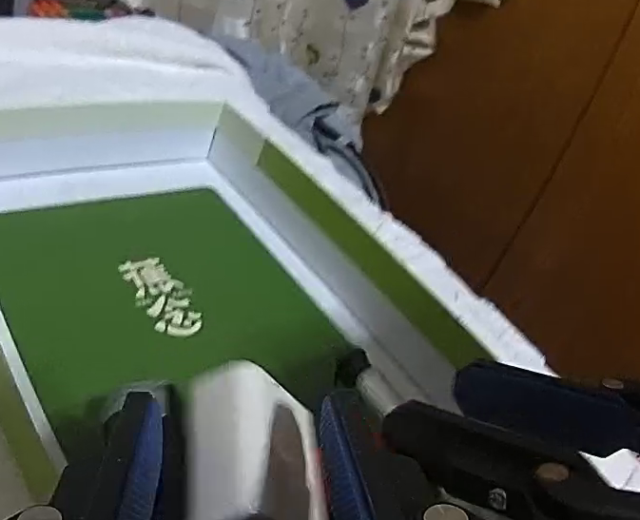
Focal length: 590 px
- Of the spot at pixel [382, 246] and the spot at pixel [371, 222], is the latter farther from the camera?
A. No B. Yes
- B. Yes
- depth of the spot at pixel [434, 100]
A. 991 mm B. 265 mm C. 137 mm D. 512 mm
- A. 991 mm
- distance camera the spot at pixel [546, 472]
A. 17 mm B. 112 mm C. 60 mm D. 32 mm
- B. 112 mm
- Tell me the distance from the camera to the spot at pixel [11, 511].
A. 239 mm B. 128 mm
- B. 128 mm
- Please tell me the depth of the spot at pixel [355, 171] as seen from the camera.
A. 404 mm B. 884 mm C. 1307 mm D. 598 mm
- D. 598 mm
- Depth estimate for the spot at pixel [203, 145], please.
A. 288 mm B. 145 mm
- A. 288 mm
